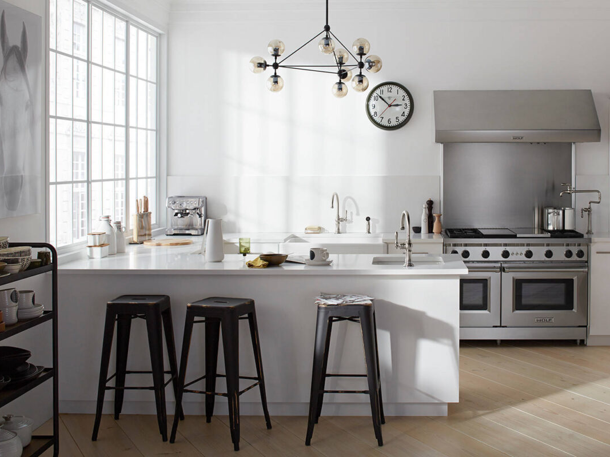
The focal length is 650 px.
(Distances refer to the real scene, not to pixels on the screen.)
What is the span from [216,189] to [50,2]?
97.8 inches

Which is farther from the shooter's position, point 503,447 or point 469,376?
point 469,376

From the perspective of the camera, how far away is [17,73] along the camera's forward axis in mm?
3442

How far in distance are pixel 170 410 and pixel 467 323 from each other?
260 cm

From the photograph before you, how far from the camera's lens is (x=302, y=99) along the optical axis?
599cm

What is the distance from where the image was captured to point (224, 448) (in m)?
3.38

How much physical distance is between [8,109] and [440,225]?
360 centimetres

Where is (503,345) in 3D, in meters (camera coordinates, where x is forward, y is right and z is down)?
(5.36, 1.65, 0.97)

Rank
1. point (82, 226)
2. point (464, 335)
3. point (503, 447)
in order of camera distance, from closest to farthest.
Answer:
point (503, 447) → point (82, 226) → point (464, 335)

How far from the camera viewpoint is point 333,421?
3742 mm

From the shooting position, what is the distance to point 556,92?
555cm

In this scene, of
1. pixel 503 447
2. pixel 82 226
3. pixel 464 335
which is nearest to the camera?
pixel 503 447

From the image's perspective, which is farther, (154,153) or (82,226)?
(154,153)

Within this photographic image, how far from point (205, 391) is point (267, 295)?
641mm

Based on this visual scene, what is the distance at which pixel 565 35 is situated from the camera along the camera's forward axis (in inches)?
227

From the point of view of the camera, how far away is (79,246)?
4336 millimetres

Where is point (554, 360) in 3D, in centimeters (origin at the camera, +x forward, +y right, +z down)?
(493, 191, 101)

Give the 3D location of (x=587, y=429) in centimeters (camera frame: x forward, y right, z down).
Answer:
(359, 157, 112)

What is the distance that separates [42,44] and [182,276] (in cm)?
155

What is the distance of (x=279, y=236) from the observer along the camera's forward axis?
5749mm

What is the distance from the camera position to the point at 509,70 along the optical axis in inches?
228

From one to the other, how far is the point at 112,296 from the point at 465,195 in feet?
11.3

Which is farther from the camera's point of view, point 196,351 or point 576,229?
point 576,229
